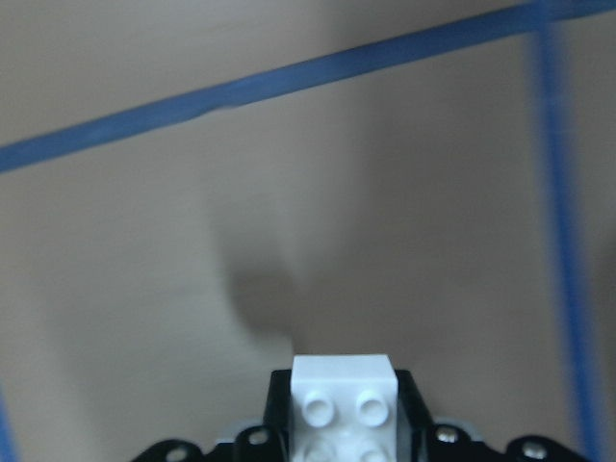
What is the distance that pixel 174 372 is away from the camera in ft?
0.630

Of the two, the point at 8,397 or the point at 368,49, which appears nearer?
the point at 368,49

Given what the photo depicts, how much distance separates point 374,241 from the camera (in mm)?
177

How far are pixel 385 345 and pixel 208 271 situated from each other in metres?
0.079

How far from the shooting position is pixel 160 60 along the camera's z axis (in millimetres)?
169

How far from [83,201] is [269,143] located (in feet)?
0.258

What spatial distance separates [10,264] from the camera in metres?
0.186

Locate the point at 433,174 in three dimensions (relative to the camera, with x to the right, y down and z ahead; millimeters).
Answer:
(45, -21, 172)

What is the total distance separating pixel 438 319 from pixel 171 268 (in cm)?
11.0

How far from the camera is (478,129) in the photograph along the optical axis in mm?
167

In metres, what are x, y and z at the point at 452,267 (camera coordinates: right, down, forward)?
(0.054, 0.015, 0.178)

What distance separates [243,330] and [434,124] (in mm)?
111

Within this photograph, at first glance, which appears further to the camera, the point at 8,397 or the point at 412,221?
the point at 8,397

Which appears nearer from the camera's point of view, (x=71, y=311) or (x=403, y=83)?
(x=403, y=83)

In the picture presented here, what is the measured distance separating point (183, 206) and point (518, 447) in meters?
0.138

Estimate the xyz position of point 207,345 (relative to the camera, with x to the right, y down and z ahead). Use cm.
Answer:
(-4.5, 4.8, 18.8)

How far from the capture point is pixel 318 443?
133mm

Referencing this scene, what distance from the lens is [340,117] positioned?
6.70 inches

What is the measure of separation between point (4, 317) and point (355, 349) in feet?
0.493

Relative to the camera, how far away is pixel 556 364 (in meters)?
0.185

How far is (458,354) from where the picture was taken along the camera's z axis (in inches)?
7.27
